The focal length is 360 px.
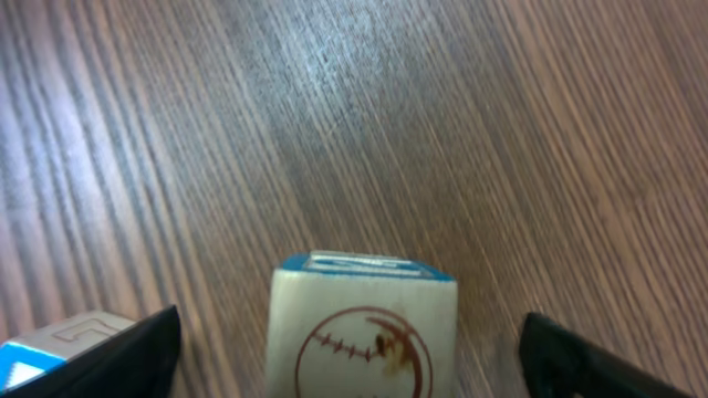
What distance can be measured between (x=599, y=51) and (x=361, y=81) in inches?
3.25

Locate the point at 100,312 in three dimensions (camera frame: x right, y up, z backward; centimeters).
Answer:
(-7.8, -3.6, -11.1)

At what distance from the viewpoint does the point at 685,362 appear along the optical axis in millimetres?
115

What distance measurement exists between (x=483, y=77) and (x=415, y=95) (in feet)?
0.079

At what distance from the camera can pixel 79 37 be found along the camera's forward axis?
0.385 feet

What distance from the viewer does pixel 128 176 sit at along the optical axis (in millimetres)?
115

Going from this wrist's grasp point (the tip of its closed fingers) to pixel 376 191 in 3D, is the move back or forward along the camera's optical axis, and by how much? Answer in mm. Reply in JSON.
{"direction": "forward", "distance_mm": 21}

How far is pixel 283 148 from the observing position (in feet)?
0.382

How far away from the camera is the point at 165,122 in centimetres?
11.6

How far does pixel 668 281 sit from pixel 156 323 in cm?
15.3

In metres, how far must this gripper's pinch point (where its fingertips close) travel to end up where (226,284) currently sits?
0.044

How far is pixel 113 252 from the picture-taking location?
0.370 feet

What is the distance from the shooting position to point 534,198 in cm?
11.7

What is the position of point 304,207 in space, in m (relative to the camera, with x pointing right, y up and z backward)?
(-0.015, -0.003, -0.115)

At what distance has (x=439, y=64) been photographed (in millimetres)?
120

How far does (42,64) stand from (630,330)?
0.210 metres

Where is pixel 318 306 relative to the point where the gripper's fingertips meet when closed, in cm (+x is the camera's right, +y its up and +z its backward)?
(-0.5, 1.7, 3.7)

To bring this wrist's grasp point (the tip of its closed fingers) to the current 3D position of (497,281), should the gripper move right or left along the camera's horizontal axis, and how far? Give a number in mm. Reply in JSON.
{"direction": "right", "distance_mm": 47}

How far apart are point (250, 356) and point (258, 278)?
0.080 ft

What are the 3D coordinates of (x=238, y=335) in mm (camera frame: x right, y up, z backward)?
(-35, -43, -112)

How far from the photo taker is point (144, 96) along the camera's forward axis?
4.59 inches

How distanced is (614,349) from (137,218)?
0.159 m
